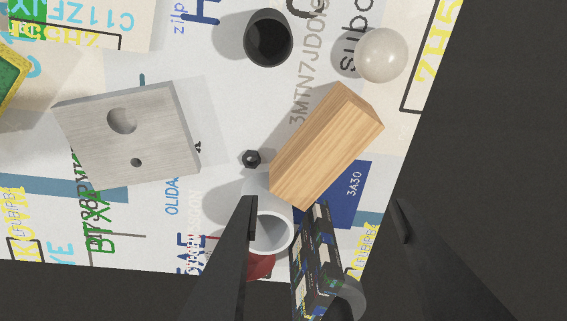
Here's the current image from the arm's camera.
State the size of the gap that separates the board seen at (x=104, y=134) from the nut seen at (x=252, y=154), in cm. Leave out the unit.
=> 4.2
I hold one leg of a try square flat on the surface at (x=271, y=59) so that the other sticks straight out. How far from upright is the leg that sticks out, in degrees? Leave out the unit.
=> 89
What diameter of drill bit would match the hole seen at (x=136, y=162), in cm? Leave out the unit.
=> 1.0
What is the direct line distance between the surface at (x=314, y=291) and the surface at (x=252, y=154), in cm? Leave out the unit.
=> 13.5
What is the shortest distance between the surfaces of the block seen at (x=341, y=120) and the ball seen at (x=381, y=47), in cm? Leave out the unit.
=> 1.7
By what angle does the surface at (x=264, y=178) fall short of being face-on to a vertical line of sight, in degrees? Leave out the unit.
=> 89
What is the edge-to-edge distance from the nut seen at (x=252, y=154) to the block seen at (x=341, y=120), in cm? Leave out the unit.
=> 1.0
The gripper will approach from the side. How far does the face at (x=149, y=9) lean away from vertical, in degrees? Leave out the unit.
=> 59
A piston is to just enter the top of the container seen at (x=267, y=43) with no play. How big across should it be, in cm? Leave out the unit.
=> 3.3
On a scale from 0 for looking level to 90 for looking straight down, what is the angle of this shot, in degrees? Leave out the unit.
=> 59
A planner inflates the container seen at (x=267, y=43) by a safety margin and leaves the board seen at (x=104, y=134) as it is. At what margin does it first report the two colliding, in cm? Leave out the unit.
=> 7.6
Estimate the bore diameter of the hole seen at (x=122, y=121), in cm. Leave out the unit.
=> 2.6
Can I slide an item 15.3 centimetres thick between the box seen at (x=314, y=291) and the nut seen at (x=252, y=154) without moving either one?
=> No
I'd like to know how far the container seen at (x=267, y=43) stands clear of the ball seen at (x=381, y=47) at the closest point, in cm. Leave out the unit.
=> 5.2
